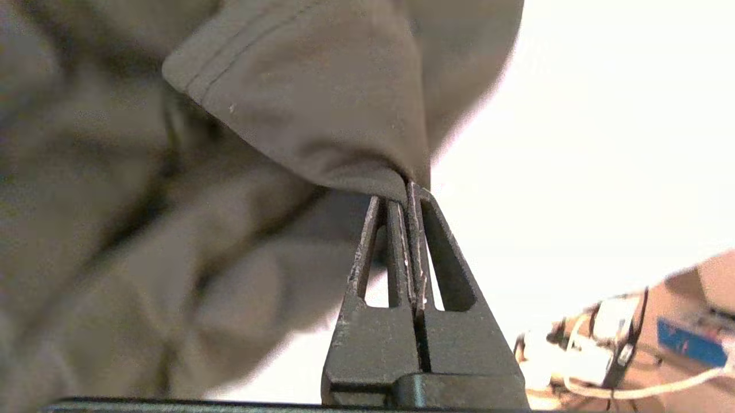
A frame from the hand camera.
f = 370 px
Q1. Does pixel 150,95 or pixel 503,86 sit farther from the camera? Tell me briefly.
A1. My answer is pixel 503,86.

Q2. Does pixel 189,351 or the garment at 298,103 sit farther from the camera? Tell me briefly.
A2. My answer is pixel 189,351.

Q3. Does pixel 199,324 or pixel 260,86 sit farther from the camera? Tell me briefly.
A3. My answer is pixel 199,324.

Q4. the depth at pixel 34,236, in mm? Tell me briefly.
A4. Close to 161 millimeters.

